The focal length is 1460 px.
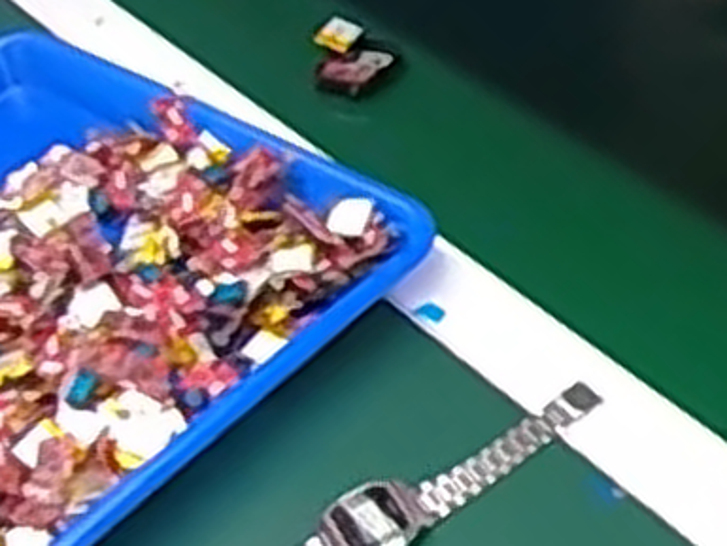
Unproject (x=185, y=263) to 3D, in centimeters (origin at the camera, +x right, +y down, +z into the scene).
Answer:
(-7.6, -0.5, 65.1)

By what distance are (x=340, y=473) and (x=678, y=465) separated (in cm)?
12.8

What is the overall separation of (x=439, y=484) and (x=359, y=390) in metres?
0.060

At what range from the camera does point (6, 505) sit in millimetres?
568

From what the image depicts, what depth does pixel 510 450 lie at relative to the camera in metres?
0.561

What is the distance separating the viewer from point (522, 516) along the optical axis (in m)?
0.540

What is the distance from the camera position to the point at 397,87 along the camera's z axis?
774 millimetres

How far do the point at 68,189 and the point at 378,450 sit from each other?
232mm

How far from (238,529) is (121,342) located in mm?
104

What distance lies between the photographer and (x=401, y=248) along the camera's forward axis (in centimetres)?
61.9

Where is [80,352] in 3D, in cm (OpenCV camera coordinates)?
(-11.4, 3.1, 62.1)

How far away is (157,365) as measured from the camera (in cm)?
61.1

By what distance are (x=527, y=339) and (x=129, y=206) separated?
0.718 ft

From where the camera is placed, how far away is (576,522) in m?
0.531

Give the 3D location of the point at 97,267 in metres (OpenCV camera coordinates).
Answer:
(-0.114, -0.003, 0.655)

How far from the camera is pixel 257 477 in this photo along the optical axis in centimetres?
57.7

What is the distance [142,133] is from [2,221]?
76 millimetres

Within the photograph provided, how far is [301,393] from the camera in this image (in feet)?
1.964
